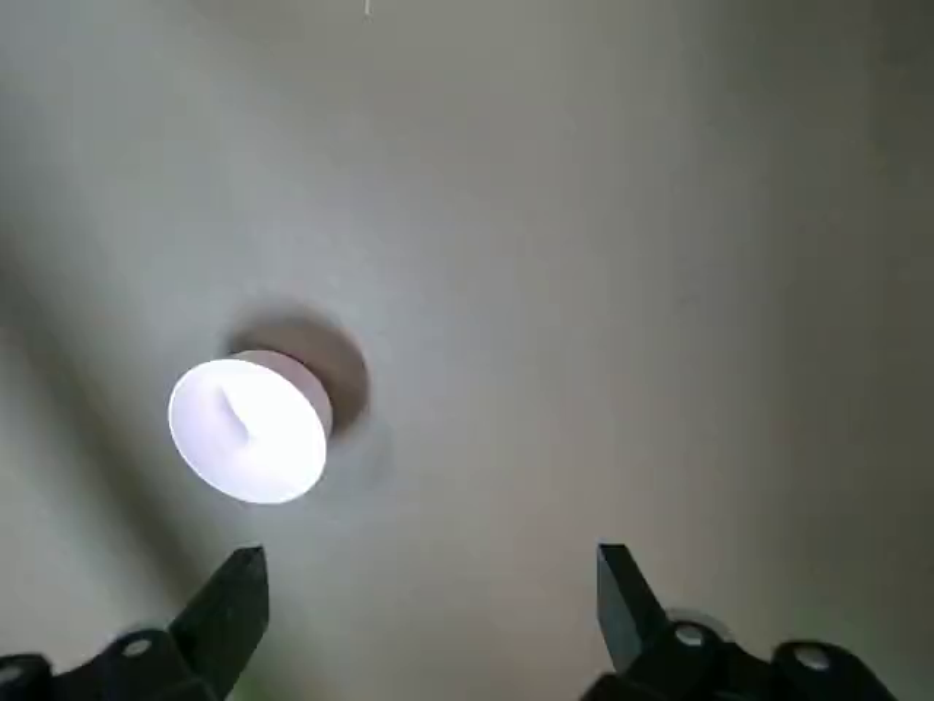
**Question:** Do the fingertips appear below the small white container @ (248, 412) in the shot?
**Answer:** Yes.

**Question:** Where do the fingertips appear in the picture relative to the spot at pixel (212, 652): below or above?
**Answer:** Above.

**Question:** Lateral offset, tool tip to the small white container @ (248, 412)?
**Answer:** Left by 15.6 cm.

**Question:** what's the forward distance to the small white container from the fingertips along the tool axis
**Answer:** 26.2 cm.

